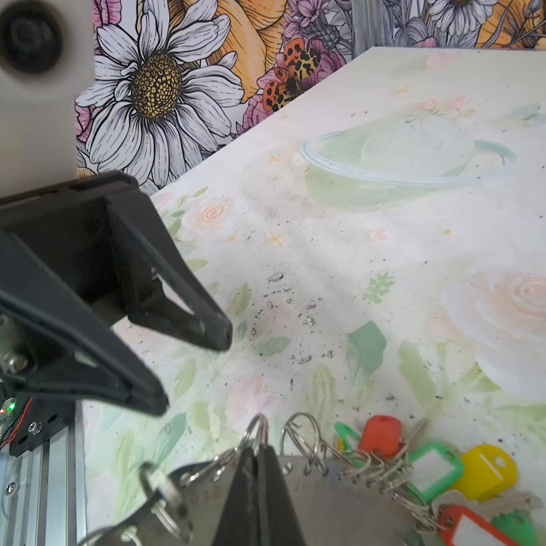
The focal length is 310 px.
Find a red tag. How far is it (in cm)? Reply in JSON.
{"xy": [382, 433], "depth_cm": 19.8}
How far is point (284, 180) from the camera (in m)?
0.449
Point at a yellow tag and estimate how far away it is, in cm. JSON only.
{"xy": [488, 478], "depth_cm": 17.1}
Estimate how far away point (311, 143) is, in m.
0.484
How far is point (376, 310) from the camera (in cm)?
26.6
